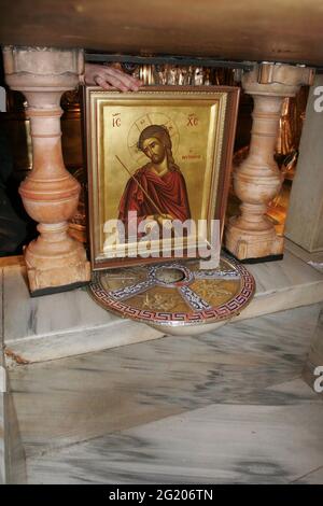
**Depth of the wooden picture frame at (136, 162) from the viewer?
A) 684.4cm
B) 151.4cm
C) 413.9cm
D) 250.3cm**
B) 151.4cm

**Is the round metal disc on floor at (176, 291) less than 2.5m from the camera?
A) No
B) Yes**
B) Yes

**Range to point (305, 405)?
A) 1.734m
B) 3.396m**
A) 1.734m

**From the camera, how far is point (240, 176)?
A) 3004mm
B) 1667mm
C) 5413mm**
B) 1667mm

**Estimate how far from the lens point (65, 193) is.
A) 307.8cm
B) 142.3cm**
B) 142.3cm

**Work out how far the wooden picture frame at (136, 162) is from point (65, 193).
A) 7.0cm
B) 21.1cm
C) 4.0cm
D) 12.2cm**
B) 21.1cm

